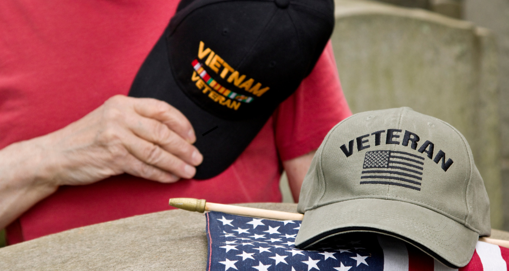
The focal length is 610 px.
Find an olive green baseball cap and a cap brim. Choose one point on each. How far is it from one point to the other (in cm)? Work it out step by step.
Olive green baseball cap: at (396, 185), depth ≈ 61.4 cm
Cap brim: at (391, 224), depth ≈ 57.9 cm
Offset in the image plane ≈ 3.7 cm
Depth offset = 61.4 - 57.9 = 3.5 cm
Total distance = √(offset in the image plane² + depth offset²) = √(3.7² + 3.5²) = 5.1 cm
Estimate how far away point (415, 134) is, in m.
0.639
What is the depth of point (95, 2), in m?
0.834
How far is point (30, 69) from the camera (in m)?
0.810
